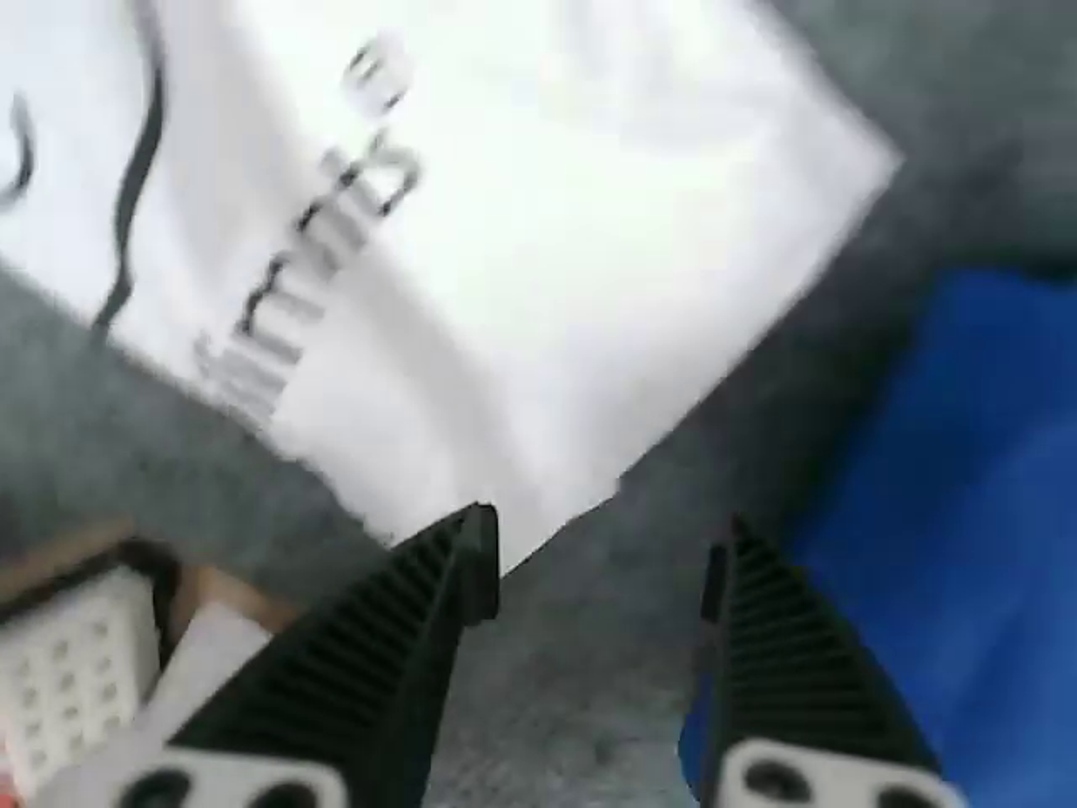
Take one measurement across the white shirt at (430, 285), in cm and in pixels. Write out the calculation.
True size ≈ 18.1 cm
Edge pixels: (37, 285), (810, 285)
Apparent size = 810 - 37 = 773 px
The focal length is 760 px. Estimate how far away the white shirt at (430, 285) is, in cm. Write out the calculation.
Distance = focal length * true size / apparent size = 760 * 18.1 / 773 = 17.8 cm
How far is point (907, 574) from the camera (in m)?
0.152
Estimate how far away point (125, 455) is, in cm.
18.5
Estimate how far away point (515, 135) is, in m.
0.171
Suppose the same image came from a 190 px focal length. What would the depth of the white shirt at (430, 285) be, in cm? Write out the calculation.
Distance = focal length * true size / apparent size = 190 * 18.1 / 773 = 4.4 cm
